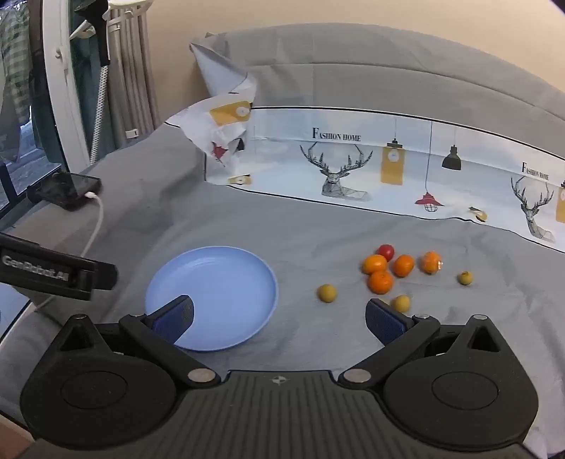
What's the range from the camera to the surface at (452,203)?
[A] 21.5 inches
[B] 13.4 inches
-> A
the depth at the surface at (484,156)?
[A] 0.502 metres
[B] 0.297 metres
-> A
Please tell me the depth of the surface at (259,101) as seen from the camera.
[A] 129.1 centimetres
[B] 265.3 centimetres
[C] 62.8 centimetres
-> C
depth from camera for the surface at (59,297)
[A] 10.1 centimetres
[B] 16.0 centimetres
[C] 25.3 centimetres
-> C
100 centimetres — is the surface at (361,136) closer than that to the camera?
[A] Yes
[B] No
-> A
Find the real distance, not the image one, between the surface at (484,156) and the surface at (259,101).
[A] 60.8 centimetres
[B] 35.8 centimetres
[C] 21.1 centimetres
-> A
